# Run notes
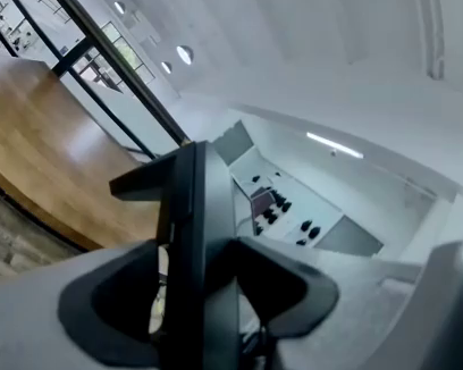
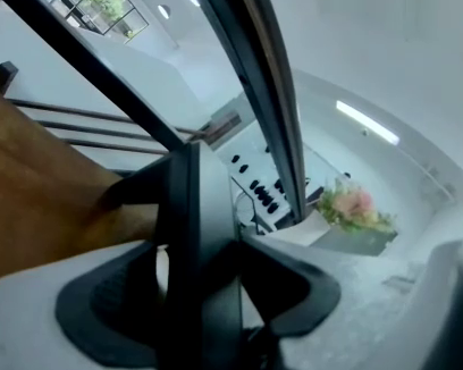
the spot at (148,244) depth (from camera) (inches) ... 4
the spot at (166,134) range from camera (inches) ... 11
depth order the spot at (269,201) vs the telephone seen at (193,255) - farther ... spot at (269,201)
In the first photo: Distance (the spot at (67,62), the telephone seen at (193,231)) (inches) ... 45
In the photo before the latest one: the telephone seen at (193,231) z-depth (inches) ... 4
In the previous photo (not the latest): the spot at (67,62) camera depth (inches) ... 19
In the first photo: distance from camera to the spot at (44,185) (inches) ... 10
